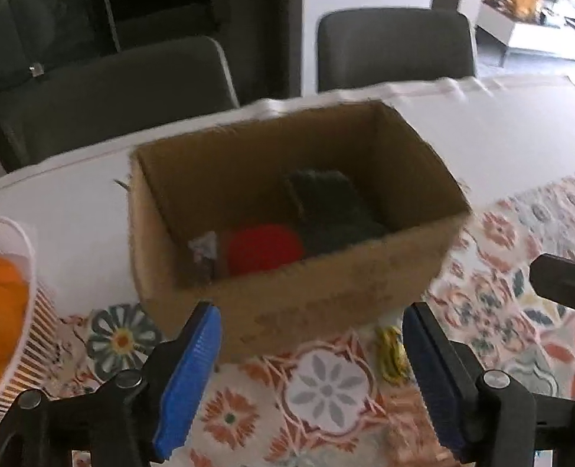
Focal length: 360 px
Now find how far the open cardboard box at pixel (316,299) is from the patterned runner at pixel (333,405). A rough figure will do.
It comes to 12 cm.
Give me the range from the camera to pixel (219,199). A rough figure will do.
Looks like 35 cm.
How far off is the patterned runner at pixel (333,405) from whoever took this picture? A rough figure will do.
About 30 cm.
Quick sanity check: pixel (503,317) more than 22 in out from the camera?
No.
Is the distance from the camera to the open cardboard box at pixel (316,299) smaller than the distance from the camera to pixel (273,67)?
Yes.
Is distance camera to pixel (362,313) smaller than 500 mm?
Yes.
